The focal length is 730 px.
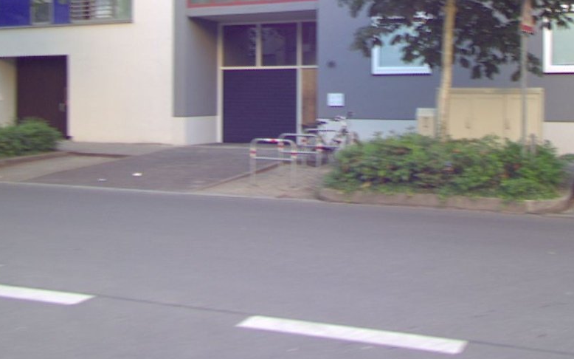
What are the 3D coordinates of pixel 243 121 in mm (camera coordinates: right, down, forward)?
(-1347, -1705, 22200)

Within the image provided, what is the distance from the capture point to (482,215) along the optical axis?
33.3ft

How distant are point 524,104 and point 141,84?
455 inches

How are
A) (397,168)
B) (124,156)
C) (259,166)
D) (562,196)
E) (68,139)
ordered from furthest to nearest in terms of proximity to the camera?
(68,139) → (124,156) → (259,166) → (397,168) → (562,196)

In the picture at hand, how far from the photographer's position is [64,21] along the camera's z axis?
2216 cm

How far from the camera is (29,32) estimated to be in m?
22.8

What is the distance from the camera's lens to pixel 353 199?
38.2ft

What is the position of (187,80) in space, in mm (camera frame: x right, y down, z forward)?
(-2841, -2704, 20656)

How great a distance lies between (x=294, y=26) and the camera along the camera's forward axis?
24.4m

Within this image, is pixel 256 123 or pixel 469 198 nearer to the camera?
pixel 469 198

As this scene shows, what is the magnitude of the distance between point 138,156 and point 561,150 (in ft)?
31.5

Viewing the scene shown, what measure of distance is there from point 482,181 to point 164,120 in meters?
11.9

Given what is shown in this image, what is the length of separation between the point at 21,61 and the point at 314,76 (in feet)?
33.7

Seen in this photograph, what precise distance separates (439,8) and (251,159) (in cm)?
558

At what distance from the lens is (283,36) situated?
87.0ft

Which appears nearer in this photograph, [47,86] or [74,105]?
[74,105]

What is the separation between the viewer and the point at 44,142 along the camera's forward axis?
1934cm

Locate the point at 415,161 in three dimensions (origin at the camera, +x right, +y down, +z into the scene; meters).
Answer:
(2.01, -0.28, 11.58)

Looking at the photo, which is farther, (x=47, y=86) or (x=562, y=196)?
(x=47, y=86)

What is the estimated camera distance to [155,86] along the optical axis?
69.1 feet

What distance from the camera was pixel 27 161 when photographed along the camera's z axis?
58.1ft

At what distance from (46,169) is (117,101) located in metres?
5.76

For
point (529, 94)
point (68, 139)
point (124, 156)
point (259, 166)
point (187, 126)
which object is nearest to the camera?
point (529, 94)
